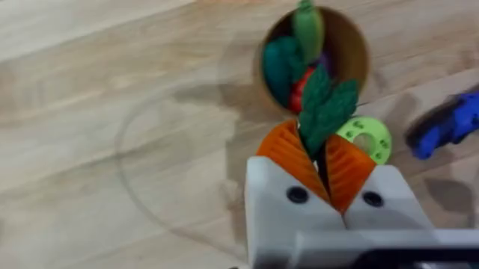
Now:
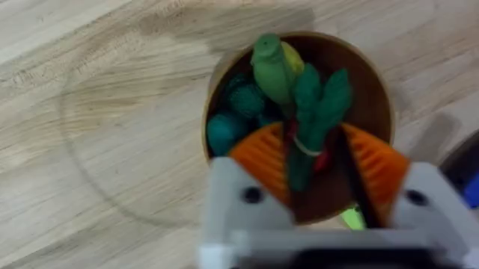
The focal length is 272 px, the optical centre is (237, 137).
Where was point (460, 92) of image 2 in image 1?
[421, 80]
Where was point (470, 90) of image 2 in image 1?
[428, 79]
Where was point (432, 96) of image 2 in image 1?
[402, 80]
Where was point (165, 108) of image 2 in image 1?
[225, 69]
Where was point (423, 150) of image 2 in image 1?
[395, 115]
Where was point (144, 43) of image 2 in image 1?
[217, 28]
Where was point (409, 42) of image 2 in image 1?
[386, 44]
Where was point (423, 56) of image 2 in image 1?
[396, 54]
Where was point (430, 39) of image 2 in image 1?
[401, 44]
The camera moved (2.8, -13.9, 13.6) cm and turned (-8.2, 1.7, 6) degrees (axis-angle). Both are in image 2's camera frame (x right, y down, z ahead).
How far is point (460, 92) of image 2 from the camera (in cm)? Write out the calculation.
Same point in image 1: (421, 80)
Lens distortion: small
Without the rotation = (421, 80) rotated by (8.2, -1.7, -6) degrees = (408, 20)
Disparity in y = 20 - 92 = -72 px
Pixels from centre = 20 - 137 = -117 px
Depth = (focal length × move down - pixels from centre × move ahead) / disparity = (272 × (-13.9) - (-117) × 13.6) / (-72) = (-3780.8 - (-1591.2)) / (-72) = -2189.6 / (-72) = 30.4 cm
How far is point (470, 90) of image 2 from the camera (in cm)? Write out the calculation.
Same point in image 1: (428, 79)
Lens distortion: small
Without the rotation = (428, 79) rotated by (8.2, -1.7, -6) degrees = (416, 18)
Disparity in y = 18 - 90 = -72 px
Pixels from centre = 18 - 137 = -119 px
Depth = (focal length × move down - pixels from centre × move ahead) / disparity = (272 × (-13.9) - (-119) × 13.6) / (-72) = (-3780.8 - (-1618.4)) / (-72) = -2162.4 / (-72) = 30.0 cm
